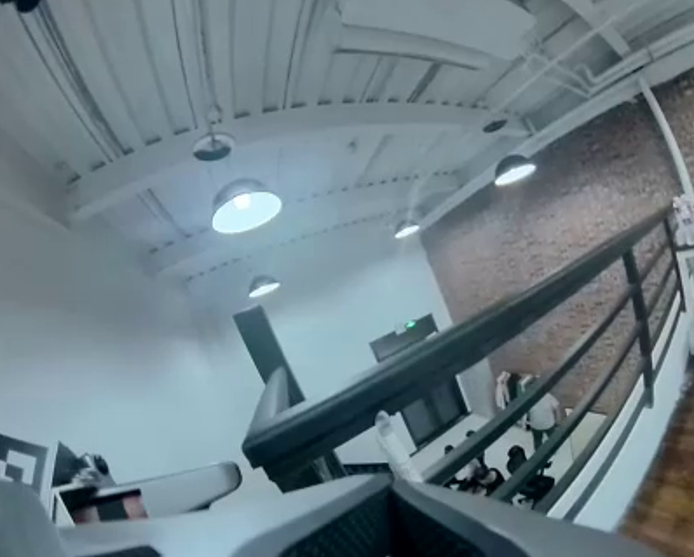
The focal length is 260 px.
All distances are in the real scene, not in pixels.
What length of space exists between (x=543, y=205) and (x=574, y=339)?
243.8cm

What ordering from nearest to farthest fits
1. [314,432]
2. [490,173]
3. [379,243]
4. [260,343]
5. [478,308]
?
[314,432] < [260,343] < [490,173] < [478,308] < [379,243]

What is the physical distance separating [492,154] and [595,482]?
209.67 inches

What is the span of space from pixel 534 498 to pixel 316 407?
15.316 ft

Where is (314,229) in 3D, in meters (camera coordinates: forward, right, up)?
(5.756, -0.688, 1.041)

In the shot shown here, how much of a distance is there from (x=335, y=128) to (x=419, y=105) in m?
1.12

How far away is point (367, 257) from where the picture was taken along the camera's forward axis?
20.442 feet

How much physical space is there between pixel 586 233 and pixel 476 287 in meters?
2.67

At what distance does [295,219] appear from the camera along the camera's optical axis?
4.28 meters

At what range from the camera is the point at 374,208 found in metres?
5.84

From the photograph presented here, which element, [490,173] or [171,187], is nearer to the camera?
[171,187]

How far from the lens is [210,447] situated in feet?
13.53

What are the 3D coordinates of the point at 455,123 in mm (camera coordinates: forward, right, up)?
(2946, 1241, 1957)

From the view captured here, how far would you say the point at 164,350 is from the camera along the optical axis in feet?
13.03

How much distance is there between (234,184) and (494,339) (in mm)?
1787

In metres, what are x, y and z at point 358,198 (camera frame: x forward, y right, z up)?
(4.596, 0.174, 1.383)

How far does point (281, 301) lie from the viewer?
5503mm

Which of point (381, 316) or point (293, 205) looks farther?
point (381, 316)

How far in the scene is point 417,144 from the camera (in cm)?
377.3

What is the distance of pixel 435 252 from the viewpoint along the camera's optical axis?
658.3 cm

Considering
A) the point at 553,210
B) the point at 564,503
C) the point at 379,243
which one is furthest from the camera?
the point at 379,243

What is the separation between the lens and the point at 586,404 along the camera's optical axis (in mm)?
497

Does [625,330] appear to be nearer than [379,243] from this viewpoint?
Yes
